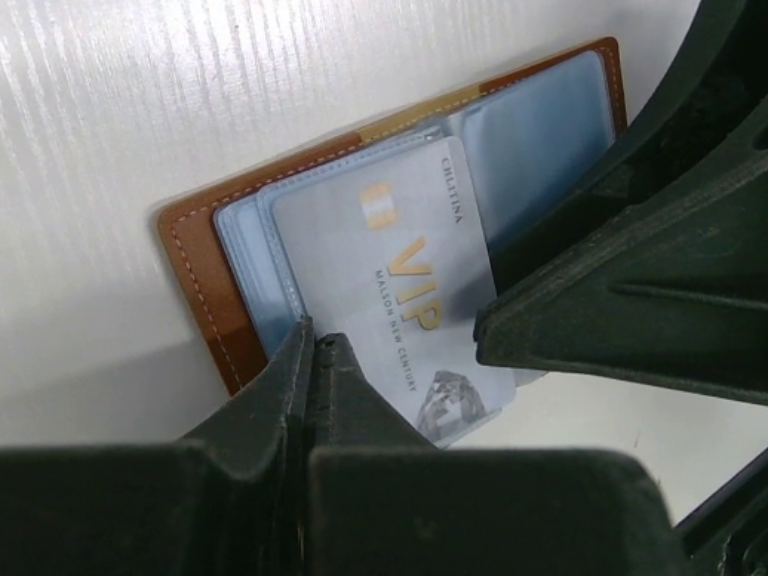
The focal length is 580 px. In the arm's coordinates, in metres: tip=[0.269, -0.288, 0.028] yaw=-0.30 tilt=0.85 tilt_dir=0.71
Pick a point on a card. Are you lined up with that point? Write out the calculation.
Card: pixel (384, 240)
Spot straight below the gripper: (301, 333)
Offset right in the image: about 0.019 m
Offset up in the image: about 0.026 m
Image right, in the arm's axes = (cos(yaw), sin(yaw)) = (cos(-0.30), sin(-0.30)) = (0.955, -0.296)
Image up, in the arm's axes = (-sin(yaw), cos(yaw)) = (0.296, 0.955)
Move = offset right * image right + offset up * image up = 0.019 * (0.955, -0.296) + 0.026 * (0.296, 0.955) = (0.026, 0.019) m
New position = tip + move = (0.269, -0.288) + (0.026, 0.019) = (0.295, -0.269) m
Distance to move = sqrt(0.026^2 + 0.019^2) = 0.032 m
Lined up (within 0.02 m)? 0.032 >= 0.02, so no
